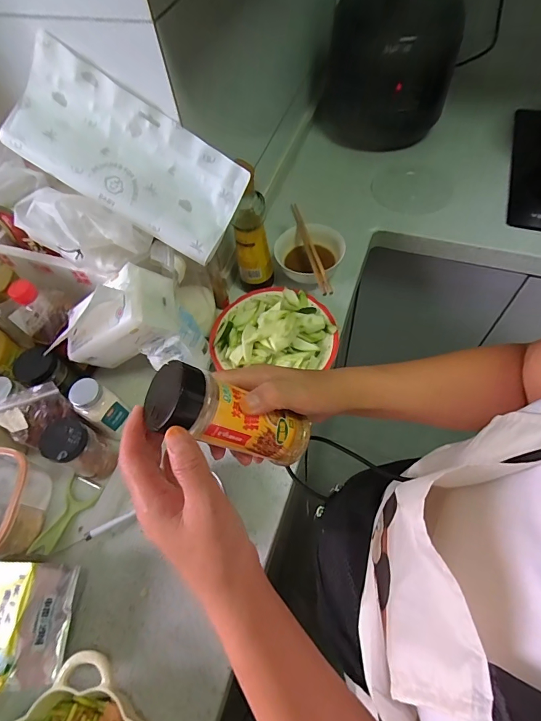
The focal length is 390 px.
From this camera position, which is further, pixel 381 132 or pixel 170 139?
pixel 381 132

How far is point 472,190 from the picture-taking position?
0.852 m

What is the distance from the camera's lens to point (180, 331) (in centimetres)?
56.0

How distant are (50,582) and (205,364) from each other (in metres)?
0.340

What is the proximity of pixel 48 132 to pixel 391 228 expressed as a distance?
63.8 centimetres

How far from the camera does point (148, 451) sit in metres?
0.292

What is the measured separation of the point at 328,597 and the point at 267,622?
0.215m

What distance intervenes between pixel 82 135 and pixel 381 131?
668 millimetres

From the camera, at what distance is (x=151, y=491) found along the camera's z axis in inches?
9.93

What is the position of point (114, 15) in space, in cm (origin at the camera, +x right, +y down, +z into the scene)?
(-17.0, -37.6, 42.2)

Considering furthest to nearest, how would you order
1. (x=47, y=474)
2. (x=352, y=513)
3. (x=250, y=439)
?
1. (x=47, y=474)
2. (x=352, y=513)
3. (x=250, y=439)

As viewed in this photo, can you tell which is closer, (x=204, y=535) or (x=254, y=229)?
(x=204, y=535)

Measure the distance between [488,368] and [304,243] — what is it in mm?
452

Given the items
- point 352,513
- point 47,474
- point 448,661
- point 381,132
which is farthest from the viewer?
point 381,132

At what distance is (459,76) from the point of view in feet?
3.351

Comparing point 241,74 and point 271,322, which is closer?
point 271,322

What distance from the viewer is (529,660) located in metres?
0.179

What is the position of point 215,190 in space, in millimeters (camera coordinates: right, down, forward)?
(-74, -229, 522)

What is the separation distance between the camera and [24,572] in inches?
17.00

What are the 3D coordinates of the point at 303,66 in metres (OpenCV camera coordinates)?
(0.080, -0.718, 0.948)

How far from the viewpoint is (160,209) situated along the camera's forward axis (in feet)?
1.728

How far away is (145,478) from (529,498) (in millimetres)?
233

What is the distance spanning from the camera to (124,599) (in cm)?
51.0
